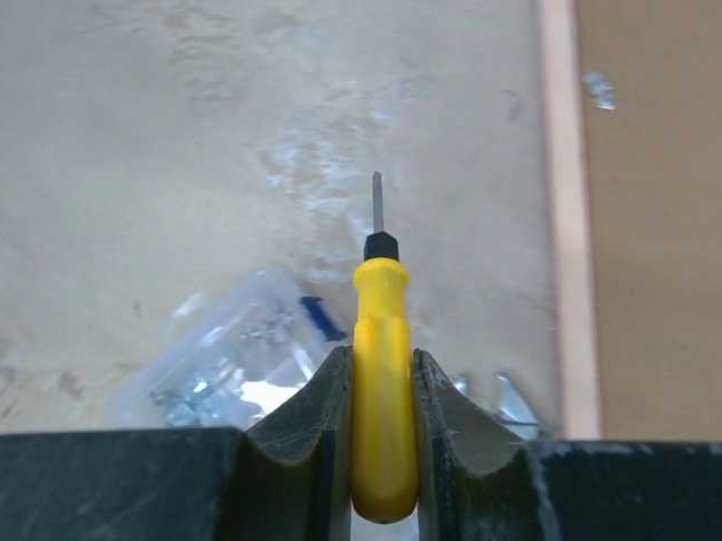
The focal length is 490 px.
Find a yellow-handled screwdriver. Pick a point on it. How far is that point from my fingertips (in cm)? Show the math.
Where the fingertips would meet: pixel (386, 364), depth ≈ 14.8 cm
Yellow-handled screwdriver: pixel (385, 473), depth ≈ 10.4 cm
Forward = object depth − fingertip depth = 10.4 − 14.8 = -4.4 cm
Right of the fingertips ≈ 0.0 cm
Down from the fingertips ≈ 1.6 cm
Distance = √(forward² + right² + down²) = √((-4.4)² + 0.0² + 1.6²) = 4.7 cm
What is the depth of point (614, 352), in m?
0.238
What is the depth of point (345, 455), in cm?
9.5
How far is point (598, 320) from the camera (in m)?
0.242
